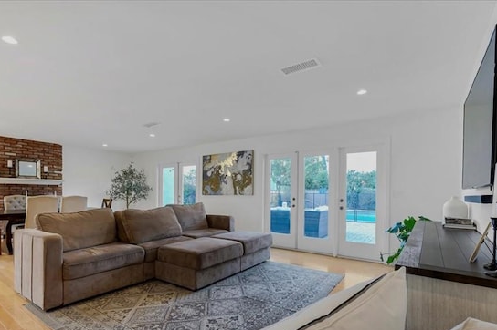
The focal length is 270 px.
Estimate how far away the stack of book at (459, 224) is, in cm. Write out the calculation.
Edges: (443, 222), (475, 224)
Physical size ≈ 29.0 cm
Apparent size = sqrt((475 - 443)^2 + (224 - 222)^2) = 32 px
Distance = focal length * physical size / apparent size = 270 * 29.0 / 32 = 244.7 cm
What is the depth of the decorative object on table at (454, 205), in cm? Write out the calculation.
Edges: (442, 208), (468, 208)
Physical size ≈ 23.7 cm
Apparent size = 468 - 442 = 26 px
Distance = focal length * physical size / apparent size = 270 * 23.7 / 26 = 246.1 cm
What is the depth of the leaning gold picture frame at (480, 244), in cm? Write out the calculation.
Edges: (491, 220), (470, 262)
Physical size ≈ 21.0 cm
Apparent size = sqrt((491 - 470)^2 + (262 - 220)^2) = 47 px
Distance = focal length * physical size / apparent size = 270 * 21.0 / 47 = 120.6 cm
